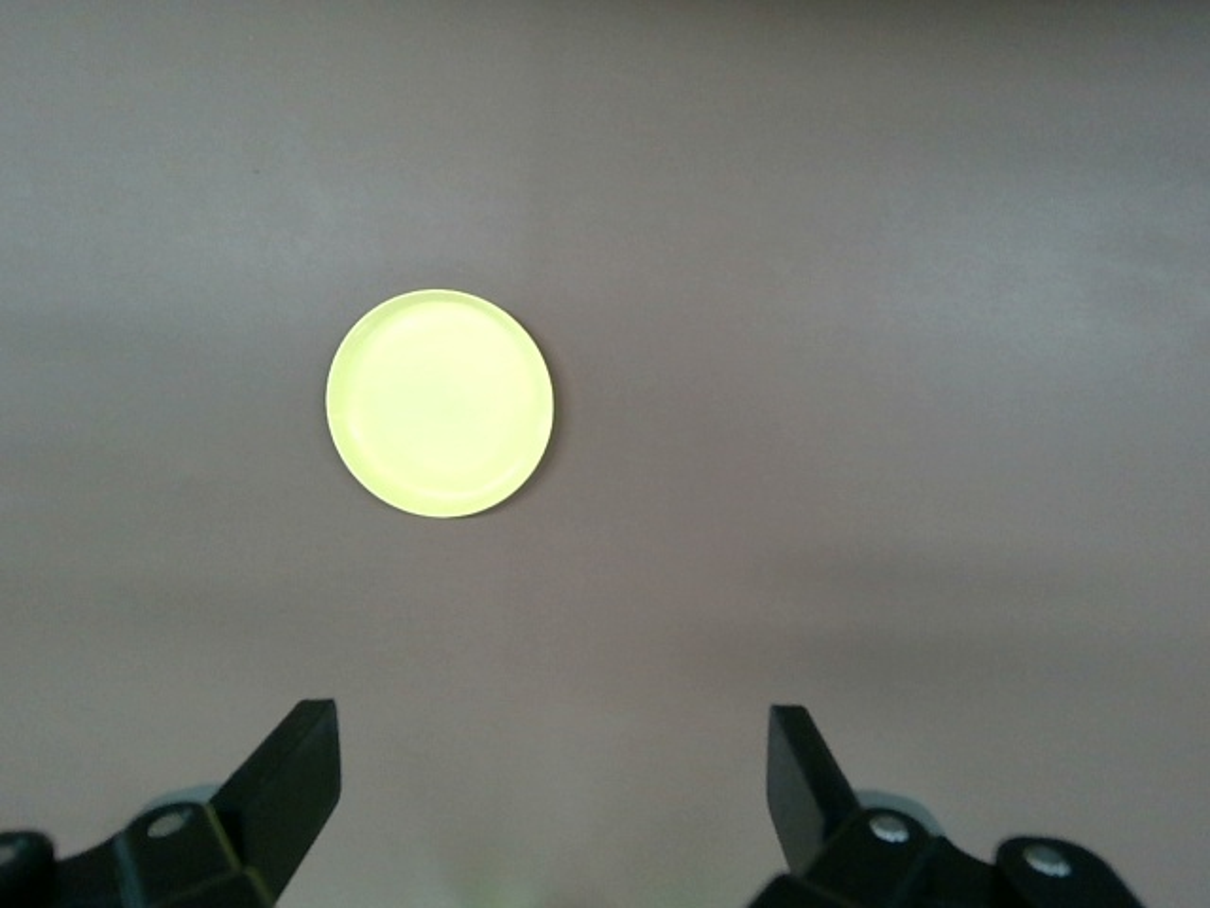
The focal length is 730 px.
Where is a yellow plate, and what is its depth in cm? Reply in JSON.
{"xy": [441, 403], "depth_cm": 61.0}
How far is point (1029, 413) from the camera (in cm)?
61.0
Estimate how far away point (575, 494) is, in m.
0.62
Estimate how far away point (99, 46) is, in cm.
57.4
